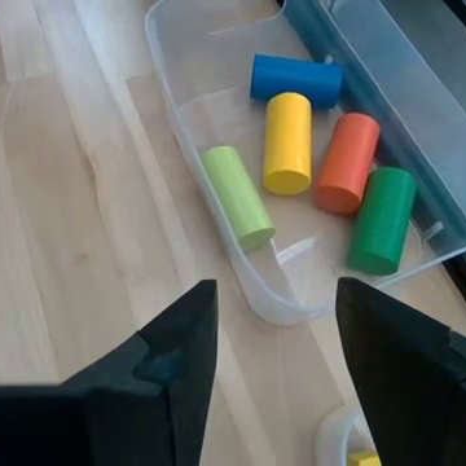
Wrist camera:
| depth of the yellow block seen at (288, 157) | 26 cm |
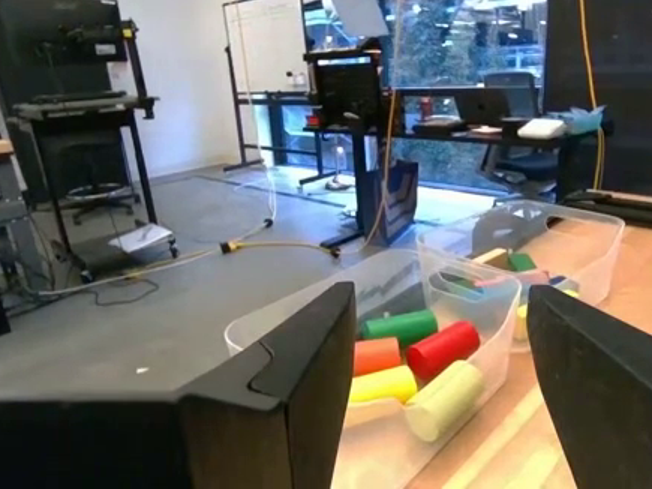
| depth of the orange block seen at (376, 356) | 38 cm |
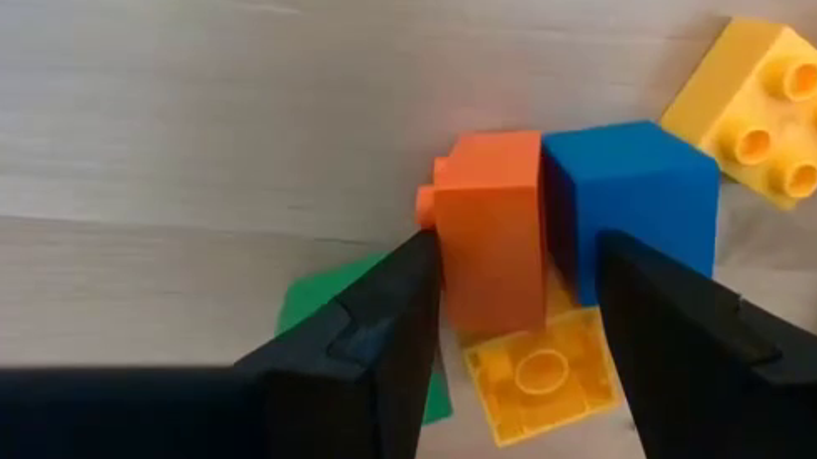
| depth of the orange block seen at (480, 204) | 10 cm |
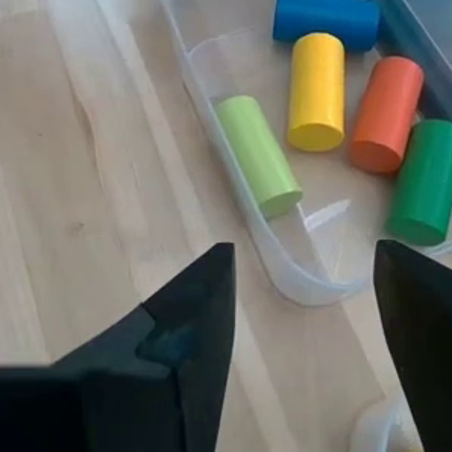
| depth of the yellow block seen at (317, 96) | 27 cm |
